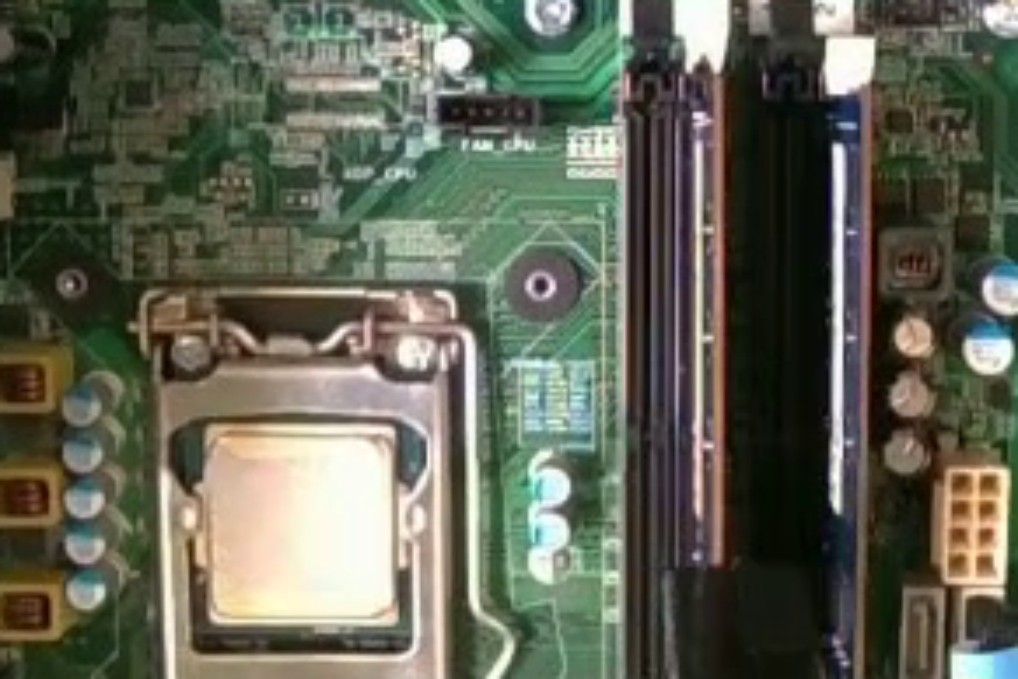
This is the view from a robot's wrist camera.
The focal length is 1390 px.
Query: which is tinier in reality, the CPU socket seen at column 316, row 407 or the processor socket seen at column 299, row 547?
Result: the processor socket
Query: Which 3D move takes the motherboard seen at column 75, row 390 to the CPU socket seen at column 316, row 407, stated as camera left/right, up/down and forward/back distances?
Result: right by 0.037 m, down by 0.003 m, forward by 0.002 m
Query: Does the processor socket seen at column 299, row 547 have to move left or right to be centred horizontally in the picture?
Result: right
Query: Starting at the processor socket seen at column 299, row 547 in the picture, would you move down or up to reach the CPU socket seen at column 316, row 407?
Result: up
